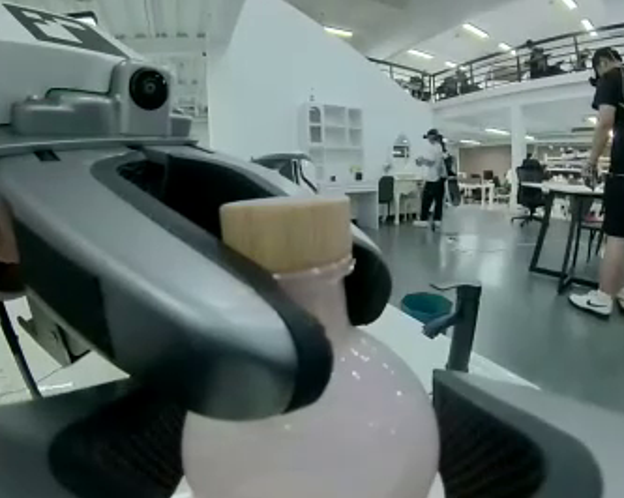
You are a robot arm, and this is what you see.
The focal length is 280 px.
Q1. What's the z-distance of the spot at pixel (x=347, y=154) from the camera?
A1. Looks like 4.315 meters.

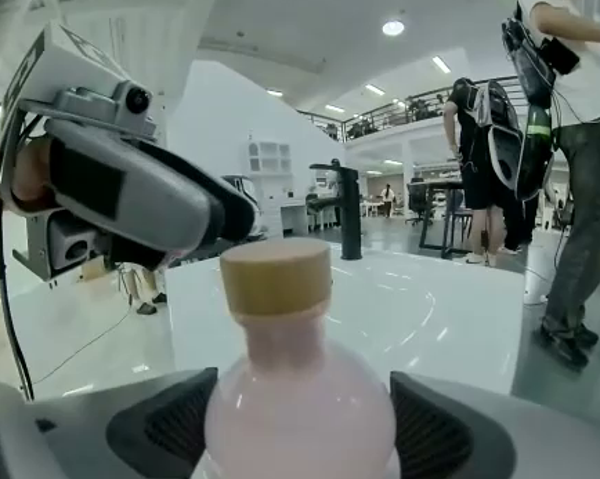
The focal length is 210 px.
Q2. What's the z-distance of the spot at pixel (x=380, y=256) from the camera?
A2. Looks like 0.411 meters.

